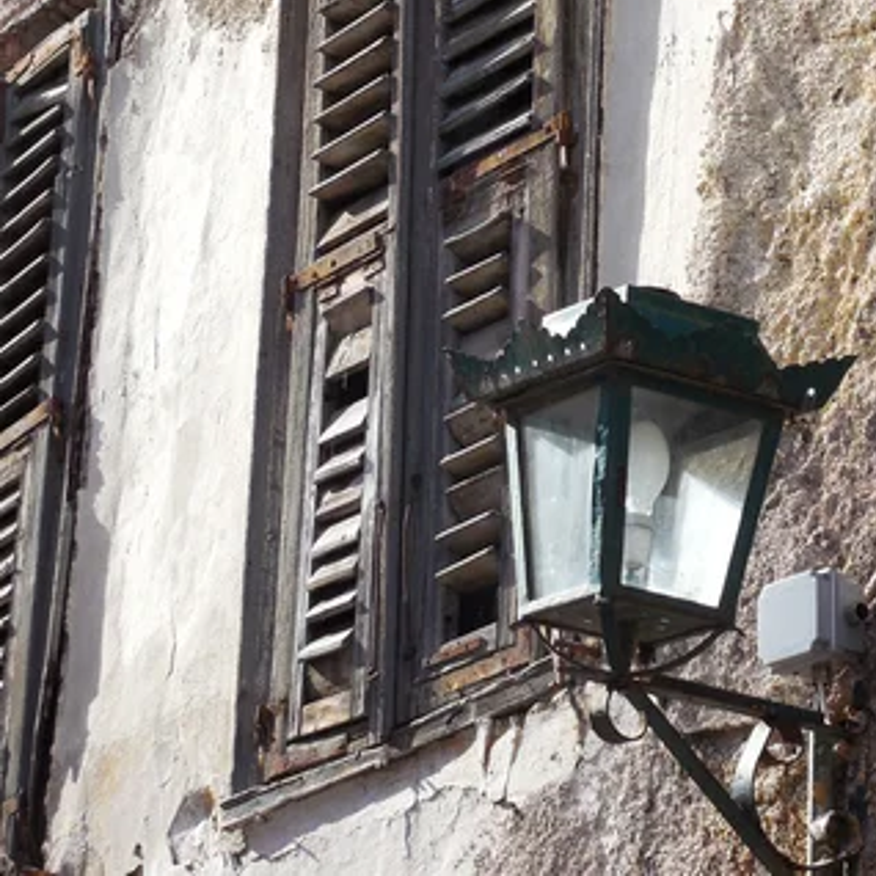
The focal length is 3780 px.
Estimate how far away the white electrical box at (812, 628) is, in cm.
510.5
